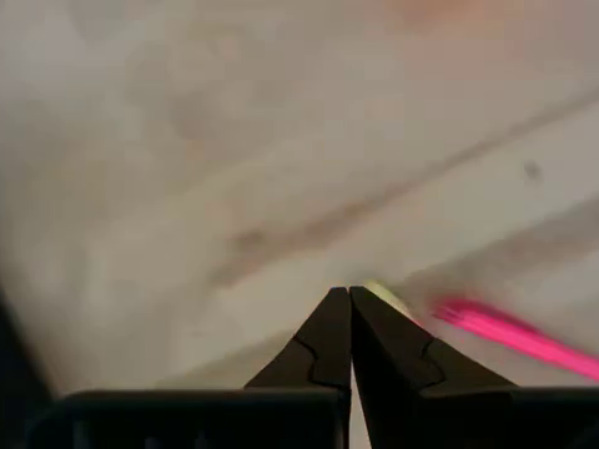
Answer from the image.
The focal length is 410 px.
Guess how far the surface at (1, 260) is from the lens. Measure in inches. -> 9.5 inches
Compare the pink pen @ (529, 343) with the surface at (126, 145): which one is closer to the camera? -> The pink pen @ (529, 343)
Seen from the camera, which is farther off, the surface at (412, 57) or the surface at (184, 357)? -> The surface at (184, 357)
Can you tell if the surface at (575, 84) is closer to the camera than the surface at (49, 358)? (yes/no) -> Yes
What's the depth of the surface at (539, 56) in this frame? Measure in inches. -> 7.4 inches
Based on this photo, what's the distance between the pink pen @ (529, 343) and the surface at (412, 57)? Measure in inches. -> 6.0 inches
